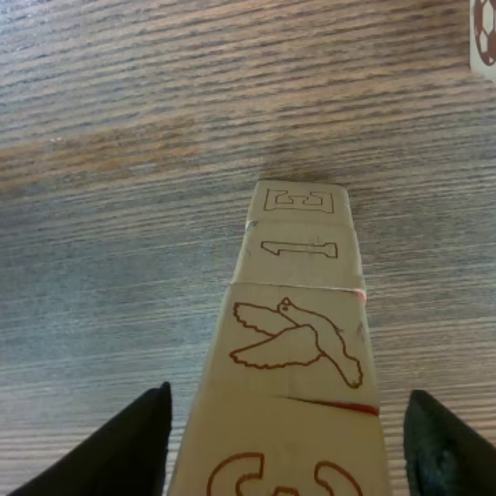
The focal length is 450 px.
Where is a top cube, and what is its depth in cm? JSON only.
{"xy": [287, 201], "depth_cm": 13.5}
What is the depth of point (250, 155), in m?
0.14
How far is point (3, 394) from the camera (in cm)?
21.0
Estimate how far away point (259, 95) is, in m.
0.14
